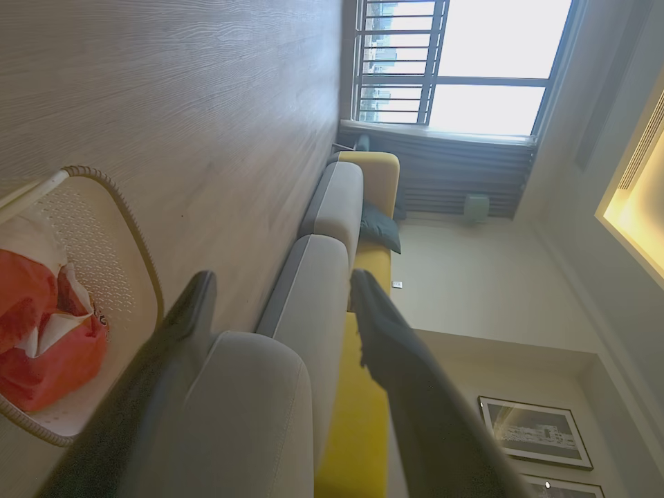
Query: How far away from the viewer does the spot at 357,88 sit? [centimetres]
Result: 372.5 cm
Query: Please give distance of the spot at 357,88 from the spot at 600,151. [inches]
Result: 97.2 in
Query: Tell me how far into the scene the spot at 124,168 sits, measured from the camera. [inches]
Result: 22.8 in
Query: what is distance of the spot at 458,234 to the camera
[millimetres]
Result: 3927 mm
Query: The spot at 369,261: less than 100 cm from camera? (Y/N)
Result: N
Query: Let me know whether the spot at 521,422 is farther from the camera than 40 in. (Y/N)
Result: Y
